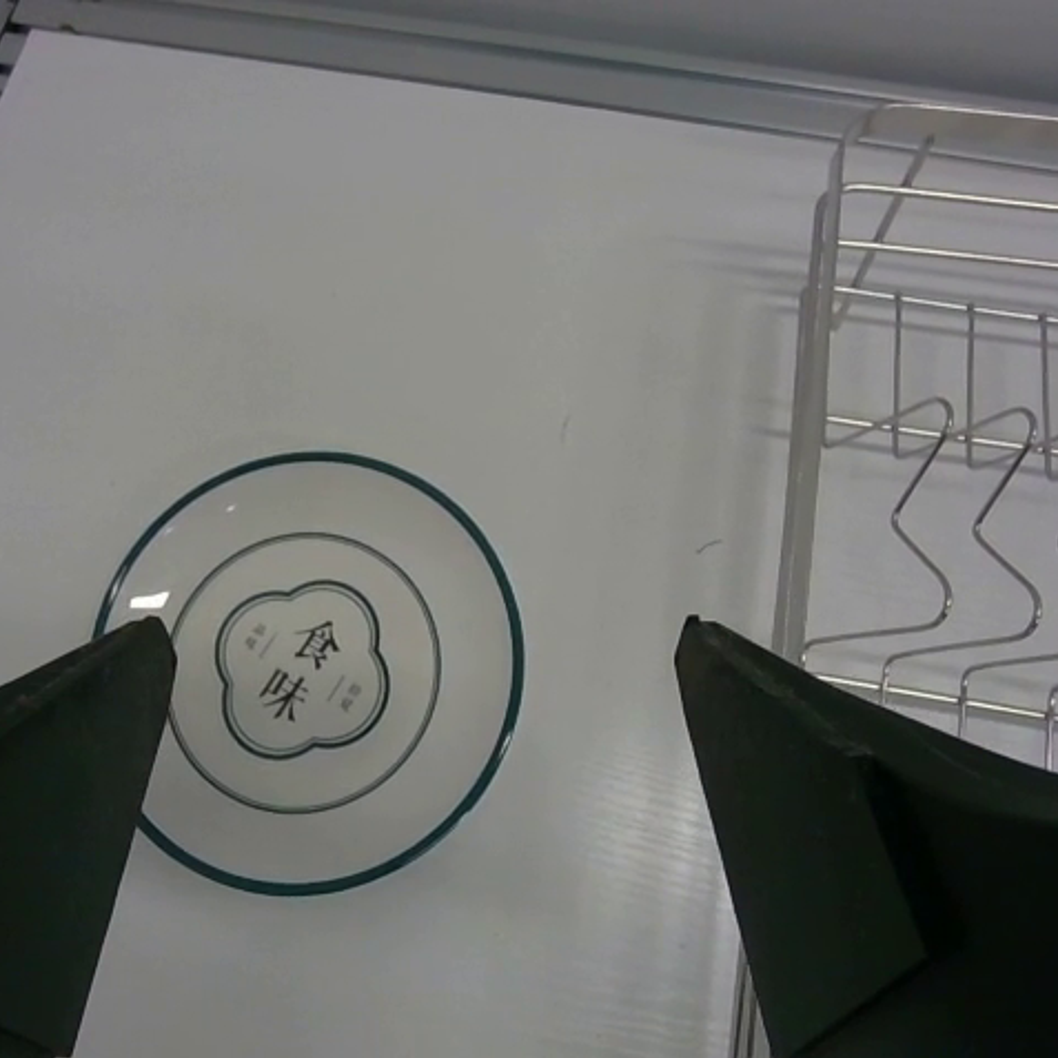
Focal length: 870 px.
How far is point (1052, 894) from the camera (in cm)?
5.6
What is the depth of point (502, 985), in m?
0.330
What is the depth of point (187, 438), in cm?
41.2
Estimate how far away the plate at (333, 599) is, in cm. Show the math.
Real size ~ 18.7 cm
Opposite edges: (267, 457), (368, 878)
Apparent size = sqrt((368 - 267)**2 + (878 - 457)**2) = 433 px
Depth = focal length * real size / apparent size = 870 * 18.7 / 433 = 37.6 cm
